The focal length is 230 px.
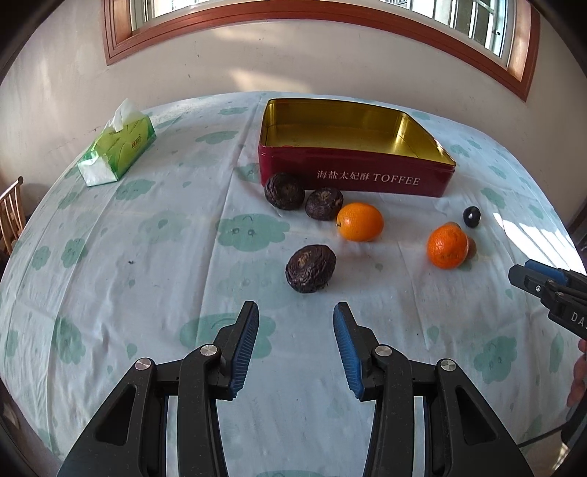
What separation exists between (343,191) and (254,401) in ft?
0.70

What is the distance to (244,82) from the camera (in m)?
0.53

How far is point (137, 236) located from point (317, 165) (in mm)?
200

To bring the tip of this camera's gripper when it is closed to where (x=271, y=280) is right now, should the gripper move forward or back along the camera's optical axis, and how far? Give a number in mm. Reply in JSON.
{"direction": "forward", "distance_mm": 43}

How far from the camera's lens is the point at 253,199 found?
0.744 feet

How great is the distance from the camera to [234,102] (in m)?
0.43

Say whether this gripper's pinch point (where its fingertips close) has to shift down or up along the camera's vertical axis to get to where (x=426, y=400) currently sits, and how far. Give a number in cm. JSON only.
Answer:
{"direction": "down", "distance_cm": 2.0}

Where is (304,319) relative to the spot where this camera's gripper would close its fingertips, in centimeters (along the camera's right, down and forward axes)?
(0.7, 1.6, 2.5)

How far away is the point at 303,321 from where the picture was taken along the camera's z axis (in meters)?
0.15

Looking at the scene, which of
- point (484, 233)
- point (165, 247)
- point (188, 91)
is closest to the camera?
point (165, 247)

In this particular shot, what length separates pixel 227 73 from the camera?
0.50m

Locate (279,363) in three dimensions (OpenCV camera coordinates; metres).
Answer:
(-0.010, 0.076, 0.136)

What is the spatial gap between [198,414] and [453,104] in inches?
35.37

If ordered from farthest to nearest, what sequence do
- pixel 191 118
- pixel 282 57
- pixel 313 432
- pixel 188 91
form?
pixel 188 91 > pixel 282 57 > pixel 191 118 > pixel 313 432

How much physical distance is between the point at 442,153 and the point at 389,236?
158 mm

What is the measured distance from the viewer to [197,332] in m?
0.14

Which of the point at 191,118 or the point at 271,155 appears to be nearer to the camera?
the point at 271,155

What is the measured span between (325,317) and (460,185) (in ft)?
0.96

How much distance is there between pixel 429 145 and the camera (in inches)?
10.29

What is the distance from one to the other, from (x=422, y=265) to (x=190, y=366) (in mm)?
195

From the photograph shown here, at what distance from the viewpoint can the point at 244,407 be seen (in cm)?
11.6

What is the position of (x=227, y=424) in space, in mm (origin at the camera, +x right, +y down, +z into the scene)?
(-43, 113, 108)

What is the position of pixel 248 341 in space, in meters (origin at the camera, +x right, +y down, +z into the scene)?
(-0.020, 0.041, 0.092)

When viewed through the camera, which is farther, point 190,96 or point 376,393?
point 190,96

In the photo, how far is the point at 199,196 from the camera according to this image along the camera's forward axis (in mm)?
229

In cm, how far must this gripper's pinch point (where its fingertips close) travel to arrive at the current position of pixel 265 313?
3.6
